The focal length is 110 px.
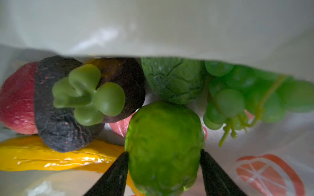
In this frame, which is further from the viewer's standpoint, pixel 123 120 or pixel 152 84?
pixel 123 120

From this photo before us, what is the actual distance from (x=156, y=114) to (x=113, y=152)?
87 millimetres

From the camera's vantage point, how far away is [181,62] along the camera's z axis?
2.94 inches

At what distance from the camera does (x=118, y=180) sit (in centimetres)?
7.0

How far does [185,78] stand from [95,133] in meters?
0.089

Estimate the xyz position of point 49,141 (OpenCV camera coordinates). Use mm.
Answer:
(-96, 37, 92)

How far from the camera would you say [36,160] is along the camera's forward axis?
11.1cm

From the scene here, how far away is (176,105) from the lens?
0.305 feet

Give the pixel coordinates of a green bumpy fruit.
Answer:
(163, 128)

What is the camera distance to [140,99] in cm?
10.6

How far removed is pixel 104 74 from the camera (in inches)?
3.34

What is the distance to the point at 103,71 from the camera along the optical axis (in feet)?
0.280

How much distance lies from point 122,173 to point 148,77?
0.066 m

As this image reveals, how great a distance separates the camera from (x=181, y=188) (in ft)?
0.253

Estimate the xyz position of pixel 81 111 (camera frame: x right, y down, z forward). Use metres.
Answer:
(-0.058, 0.011, 0.078)

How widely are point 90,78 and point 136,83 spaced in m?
0.034

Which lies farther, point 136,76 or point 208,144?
point 208,144
